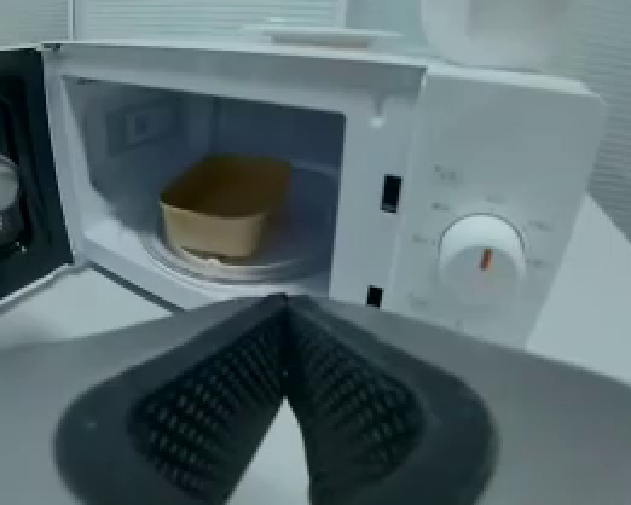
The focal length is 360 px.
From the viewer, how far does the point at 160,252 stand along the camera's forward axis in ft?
1.164

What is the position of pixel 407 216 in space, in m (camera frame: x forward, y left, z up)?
(0.185, -0.047, 0.017)

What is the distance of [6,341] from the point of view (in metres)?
0.291

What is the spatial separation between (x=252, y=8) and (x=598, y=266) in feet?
3.272

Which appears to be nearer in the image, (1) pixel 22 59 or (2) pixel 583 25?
(1) pixel 22 59

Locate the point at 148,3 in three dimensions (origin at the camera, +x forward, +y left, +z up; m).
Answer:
(0.923, 0.561, 0.780)

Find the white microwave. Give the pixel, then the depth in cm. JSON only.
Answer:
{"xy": [484, 199], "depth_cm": 15.8}

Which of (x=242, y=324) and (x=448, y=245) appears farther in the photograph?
(x=448, y=245)

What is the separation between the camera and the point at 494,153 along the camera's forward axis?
0.146 metres

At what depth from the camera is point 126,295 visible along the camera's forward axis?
371mm

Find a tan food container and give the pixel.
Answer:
(226, 204)

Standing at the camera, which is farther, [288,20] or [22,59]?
[288,20]

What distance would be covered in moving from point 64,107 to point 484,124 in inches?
13.92

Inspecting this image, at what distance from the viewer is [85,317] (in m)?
0.337

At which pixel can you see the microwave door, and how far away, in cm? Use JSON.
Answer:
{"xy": [37, 141], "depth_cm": 28.3}

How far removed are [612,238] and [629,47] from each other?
0.588 m

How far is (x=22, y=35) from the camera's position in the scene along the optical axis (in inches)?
44.91

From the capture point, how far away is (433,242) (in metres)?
0.182

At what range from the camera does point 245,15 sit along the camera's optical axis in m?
0.872

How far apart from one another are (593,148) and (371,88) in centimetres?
11.0
